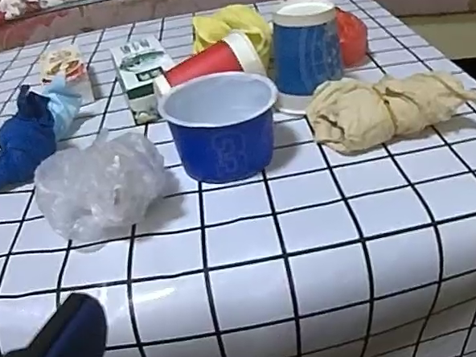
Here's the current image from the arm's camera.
Question: Pushing the blue rag at (20, 145) over toward the tall blue cup at (307, 56): right or left, camera view? Return JSON.
Answer: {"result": "right"}

Question: Suppose the camera faces due south. Is the blue rag at (20, 145) on the east or west side of the tall blue cup at (307, 56)? Return JSON.
Answer: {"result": "east"}

Question: Hooking the beige crumpled wad at (386, 108) and towing it leftward across the picture would take it which way, away from the centre or toward the centre? Return JSON.
Answer: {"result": "toward the centre"}

